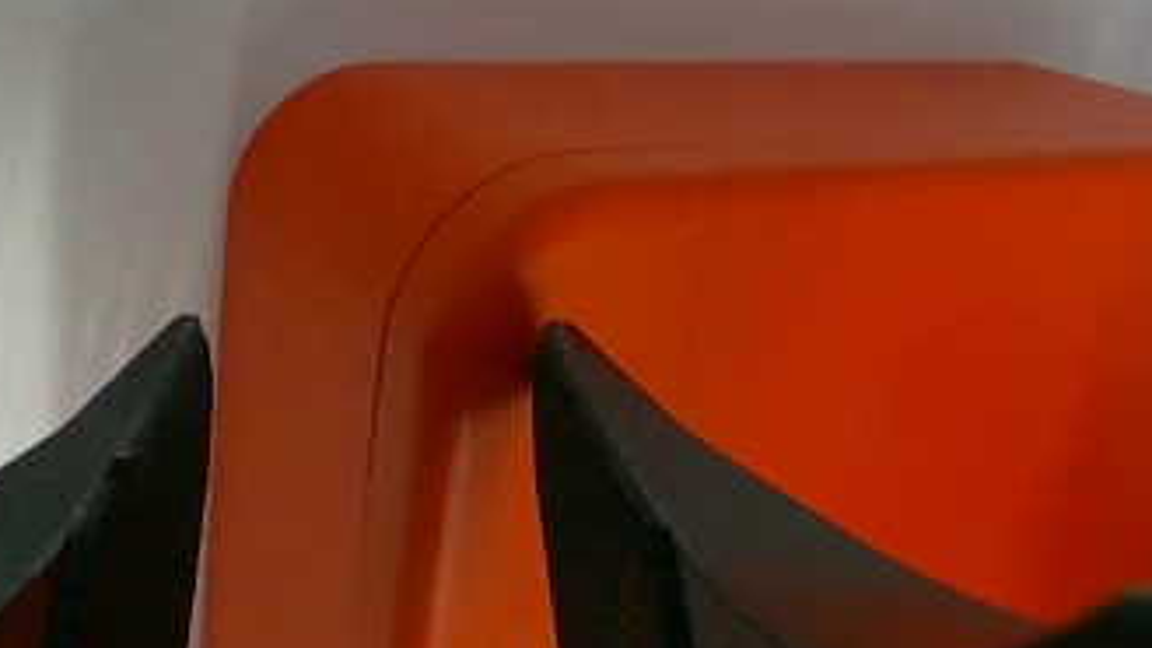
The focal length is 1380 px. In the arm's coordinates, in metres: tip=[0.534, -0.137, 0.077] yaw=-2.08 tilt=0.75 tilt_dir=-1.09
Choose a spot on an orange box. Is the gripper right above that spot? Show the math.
Orange box: at (1020, 316)
Going straight down, the gripper lands at: (311, 317)
Error right in the picture ≈ 0.095 m
Error up in the picture ≈ -0.009 m
Picture right, in the arm's axes = (cos(yaw), sin(yaw)) = (cos(-2.08), sin(-2.08)) = (-0.487, -0.873)
Picture up, in the arm's axes = (-sin(yaw), cos(yaw)) = (0.873, -0.487)
Move = error right × picture right + error up × picture up = 0.095 × (-0.487, -0.873) + (-0.009) × (0.873, -0.487) = (-0.054, -0.079) m
Goal = tip + move = (0.534, -0.137) + (-0.054, -0.079) = (0.480, -0.216) m
Distance to move = √((-0.054)² + (-0.079)²) = 0.096 m
Lined up (within 0.02 m)? 0.096 ≥ 0.02, so no
